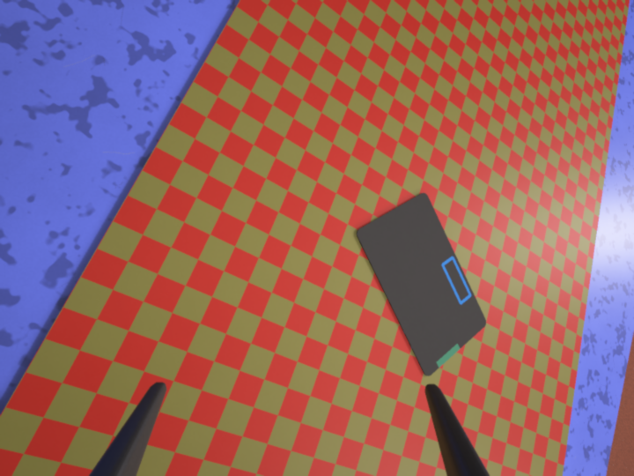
Distance of the card at (x=423, y=281) from the lens? Answer: 21.0 cm
Along the viewing direction, how far away is the spot at pixel (x=427, y=109)? Answer: 23.0 cm
I'd like the distance from the camera to the spot at pixel (x=15, y=341). Answer: 13.2 cm
